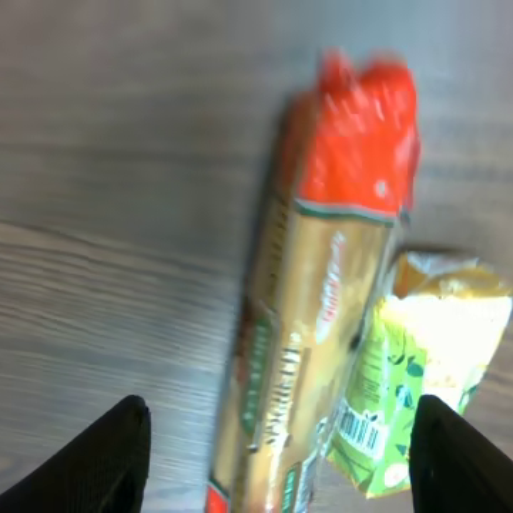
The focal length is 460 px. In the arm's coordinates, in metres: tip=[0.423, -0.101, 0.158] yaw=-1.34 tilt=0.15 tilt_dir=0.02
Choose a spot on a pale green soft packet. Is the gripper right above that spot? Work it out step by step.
Pale green soft packet: at (436, 325)
Spot straight below the gripper: (262, 245)
Gap right in the picture ≈ 0.088 m
Gap up in the picture ≈ -0.042 m
Picture right, in the arm's axes = (cos(yaw), sin(yaw)) = (cos(-1.34), sin(-1.34)) = (0.229, -0.973)
Picture up, in the arm's axes = (-sin(yaw), cos(yaw)) = (0.973, 0.229)
Move = gap right * picture right + gap up * picture up = 0.088 * (0.229, -0.973) + (-0.042) * (0.973, 0.229) = (-0.021, -0.095) m
New position = tip + move = (0.423, -0.101) + (-0.021, -0.095) = (0.402, -0.196) m
Length of the move = sqrt((-0.021)^2 + (-0.095)^2) = 0.097 m
Lined up (within 0.02 m)? 0.097 >= 0.02, so no
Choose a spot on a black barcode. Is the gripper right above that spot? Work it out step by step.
Black barcode: at (361, 432)
Spot straight below the gripper: (262, 245)
Gap right in the picture ≈ 0.053 m
Gap up in the picture ≈ -0.103 m
Picture right, in the arm's axes = (cos(yaw), sin(yaw)) = (cos(-1.34), sin(-1.34)) = (0.229, -0.973)
Picture up, in the arm's axes = (-sin(yaw), cos(yaw)) = (0.973, 0.229)
Move = gap right * picture right + gap up * picture up = 0.053 * (0.229, -0.973) + (-0.103) * (0.973, 0.229) = (-0.088, -0.075) m
New position = tip + move = (0.423, -0.101) + (-0.088, -0.075) = (0.335, -0.176) m
Length of the move = sqrt((-0.088)^2 + (-0.075)^2) = 0.116 m
Lined up (within 0.02 m)? 0.116 >= 0.02, so no
